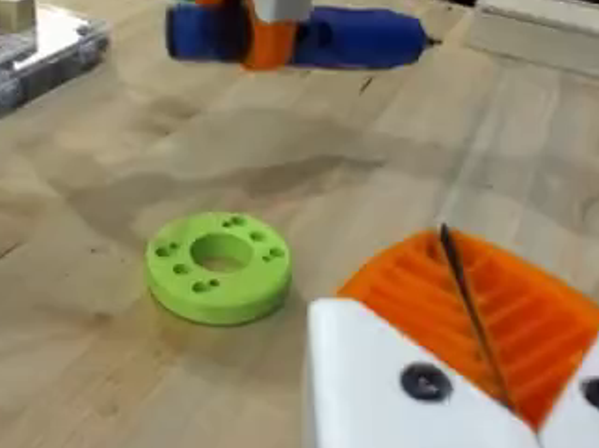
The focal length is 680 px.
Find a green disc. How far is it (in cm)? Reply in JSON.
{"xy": [216, 253], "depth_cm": 47.7}
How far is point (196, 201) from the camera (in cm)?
54.3
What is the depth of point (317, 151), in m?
0.625
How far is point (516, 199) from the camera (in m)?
0.594
